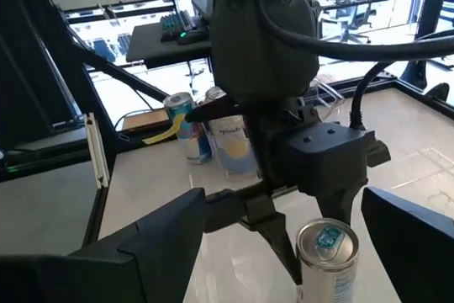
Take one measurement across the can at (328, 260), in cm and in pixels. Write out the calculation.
True size ≈ 4.6 cm
Edge pixels: (298, 260), (356, 260)
Apparent size = 356 − 298 = 58 px
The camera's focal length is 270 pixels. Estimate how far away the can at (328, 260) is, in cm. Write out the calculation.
Distance from the camera = focal length × true size / apparent size = 270 × 4.6 / 58 = 21.4 cm
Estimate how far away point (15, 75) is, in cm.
215.3
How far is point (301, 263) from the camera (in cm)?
22.9
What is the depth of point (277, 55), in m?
0.157
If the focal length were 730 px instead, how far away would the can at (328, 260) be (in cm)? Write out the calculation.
Distance from the camera = focal length × true size / apparent size = 730 × 4.6 / 58 = 57.9 cm
